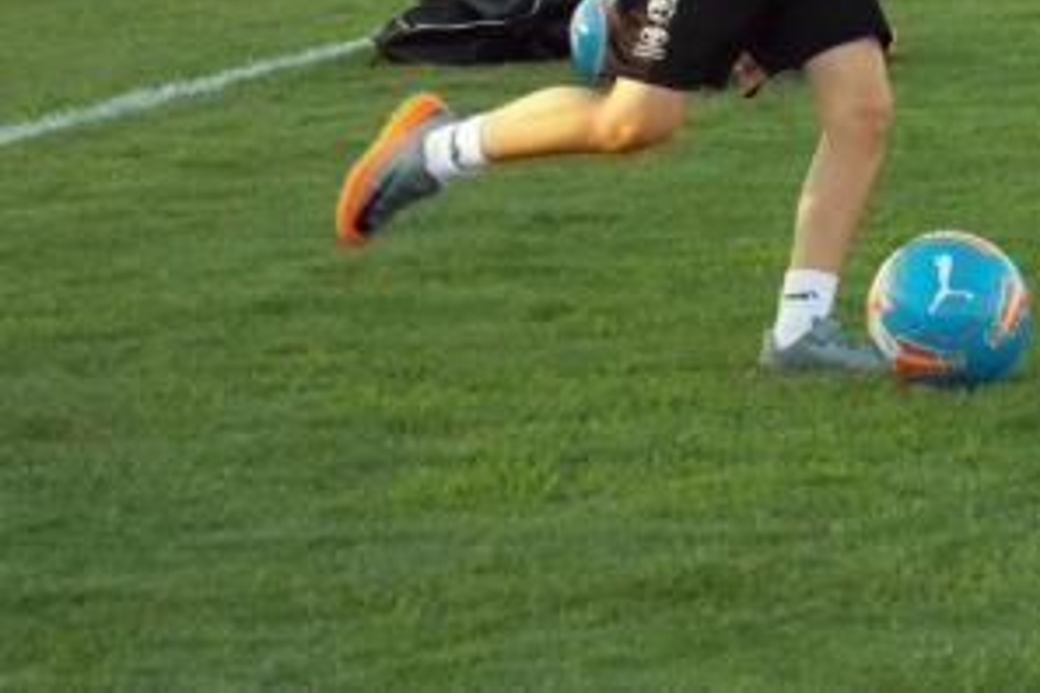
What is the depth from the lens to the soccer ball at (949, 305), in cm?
1585.8
